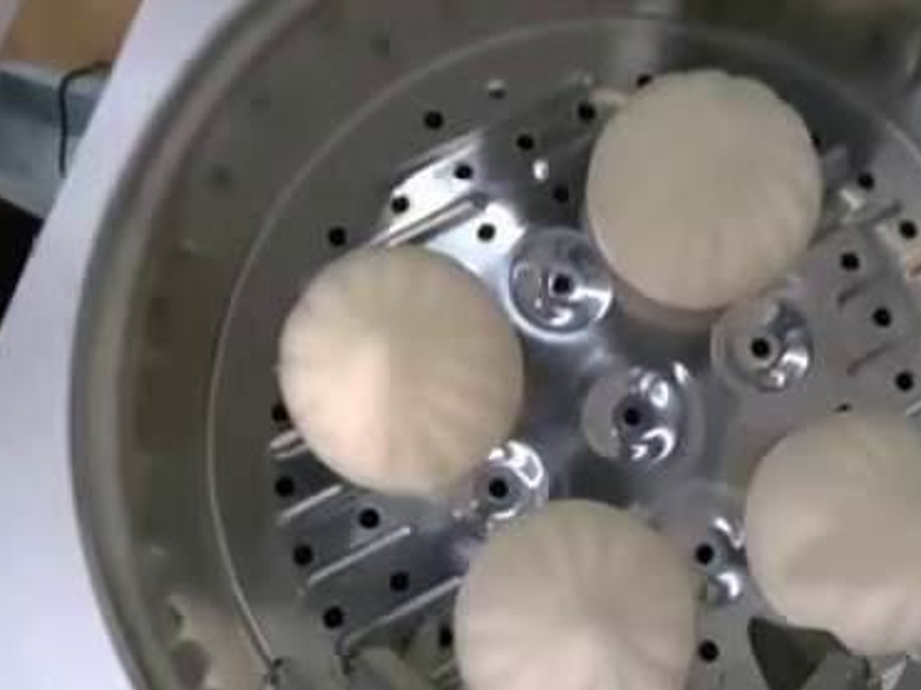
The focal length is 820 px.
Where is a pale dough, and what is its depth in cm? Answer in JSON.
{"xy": [574, 606], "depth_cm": 23.4}
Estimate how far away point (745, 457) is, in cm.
27.7
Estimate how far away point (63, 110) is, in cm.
100.0
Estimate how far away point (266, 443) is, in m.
0.273
